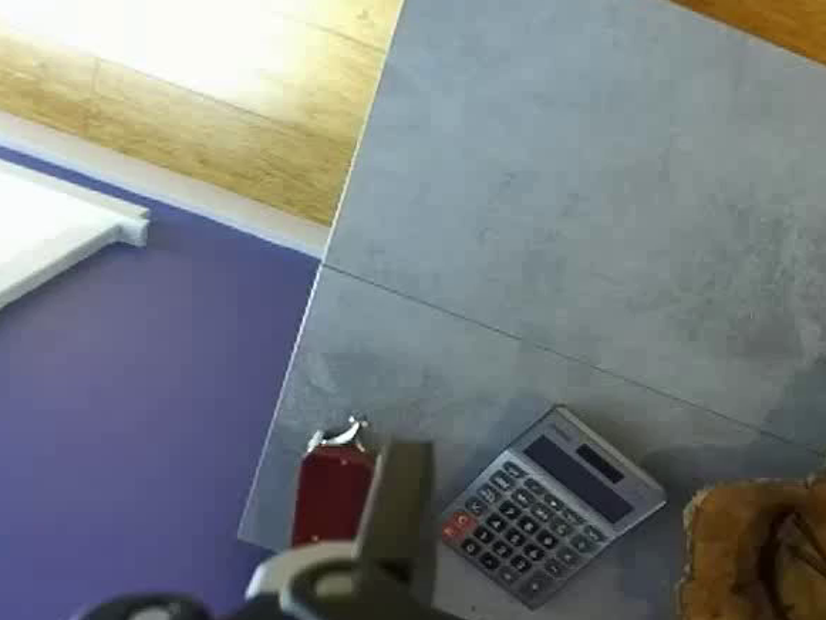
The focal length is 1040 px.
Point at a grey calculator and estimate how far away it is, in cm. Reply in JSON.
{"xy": [563, 494], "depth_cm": 69.3}
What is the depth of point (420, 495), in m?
0.141
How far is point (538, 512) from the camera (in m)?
0.700
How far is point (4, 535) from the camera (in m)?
0.743
